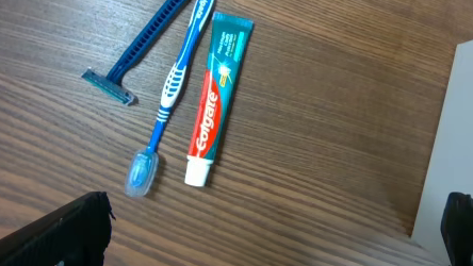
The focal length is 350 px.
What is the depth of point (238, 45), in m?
0.293
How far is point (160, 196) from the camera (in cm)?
28.4
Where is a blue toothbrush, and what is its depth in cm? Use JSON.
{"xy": [146, 160], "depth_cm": 27.3}
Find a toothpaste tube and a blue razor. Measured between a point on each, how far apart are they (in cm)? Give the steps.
Toothpaste tube: pixel (231, 28), depth: about 29.5 cm
Blue razor: pixel (109, 82), depth: about 27.7 cm
Difference across the image: about 10.7 cm
Depth difference = 29.5 - 27.7 = 1.8 cm
Distance = sqrt(difference across the image^2 + depth difference^2) = sqrt(10.7^2 + 1.8^2) = 10.9 cm
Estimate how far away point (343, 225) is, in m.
0.298
